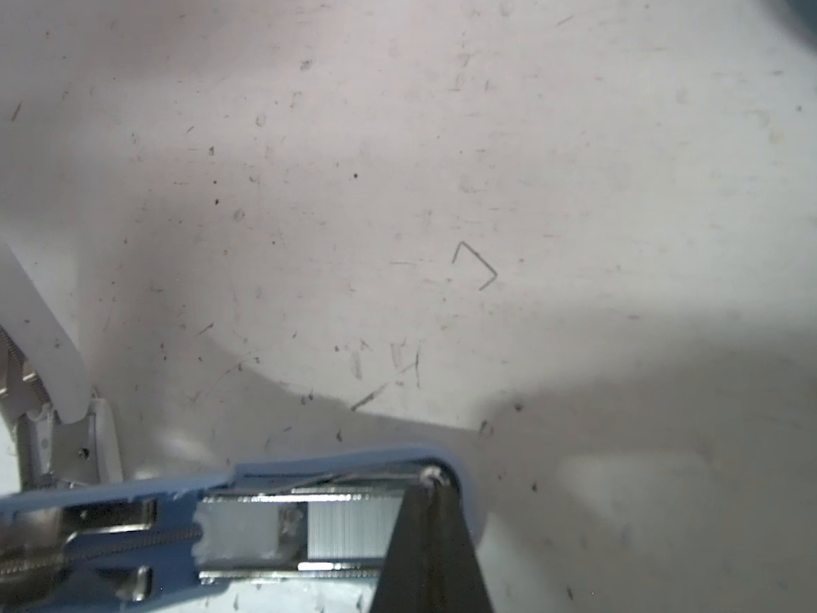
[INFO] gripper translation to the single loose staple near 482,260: right 0.014 meters, up 0.031 meters and forward 0.040 meters
